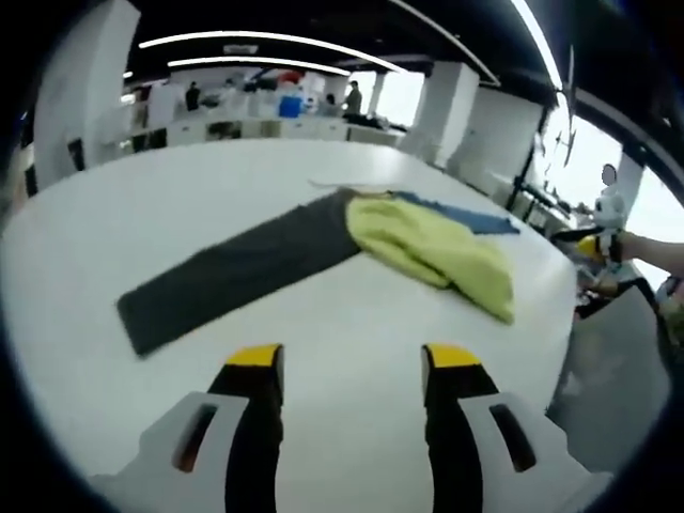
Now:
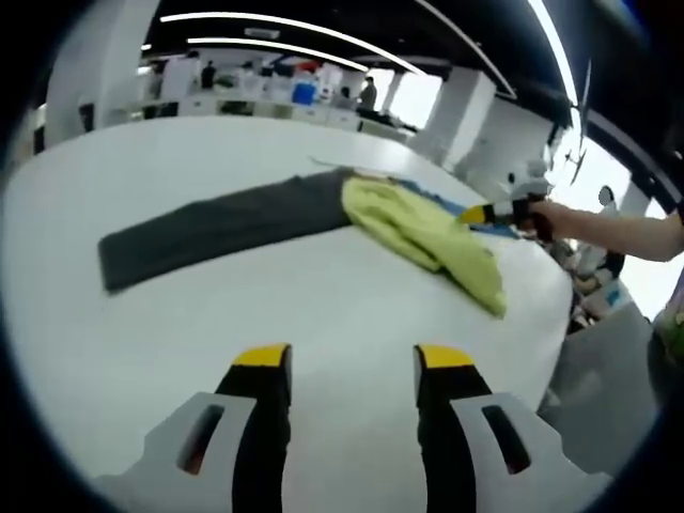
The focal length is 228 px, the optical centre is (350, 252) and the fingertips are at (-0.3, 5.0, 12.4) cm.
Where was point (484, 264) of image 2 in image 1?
[491, 272]
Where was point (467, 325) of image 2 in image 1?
[477, 336]
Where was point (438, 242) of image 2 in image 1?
[445, 256]
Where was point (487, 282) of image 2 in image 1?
[496, 291]
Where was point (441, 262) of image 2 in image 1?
[450, 277]
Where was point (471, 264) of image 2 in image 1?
[479, 274]
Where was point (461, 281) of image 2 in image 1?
[470, 294]
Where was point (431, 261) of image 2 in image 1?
[440, 278]
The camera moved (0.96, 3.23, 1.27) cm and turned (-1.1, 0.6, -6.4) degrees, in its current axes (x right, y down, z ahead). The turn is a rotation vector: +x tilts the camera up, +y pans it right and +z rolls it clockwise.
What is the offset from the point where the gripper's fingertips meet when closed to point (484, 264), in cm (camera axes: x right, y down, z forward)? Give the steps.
In image 1: (491, 272)
Lens distortion: too large to triangulate
Depth ≈ 26.1 cm
Right of the camera ≈ 17.5 cm
Down from the camera ≈ 1.6 cm
Offset = (right, down, depth) − fingertips = (17.5, 1.6, 26.1) − (-0.3, 5.0, 12.4) = (17.8, -3.4, 13.7) cm
Would closing now pinch that exact spot? no
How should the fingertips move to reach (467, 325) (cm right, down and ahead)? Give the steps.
In image 1: (477, 336)
Lens distortion: too large to triangulate
Depth ≈ 22.0 cm
Right of the camera ≈ 13.0 cm
Down from the camera ≈ 8.2 cm
Offset = (right, down, depth) − fingertips = (13.0, 8.2, 22.0) − (-0.3, 5.0, 12.4) = (13.3, 3.2, 9.6) cm
Would closing now pinch that exact spot? no
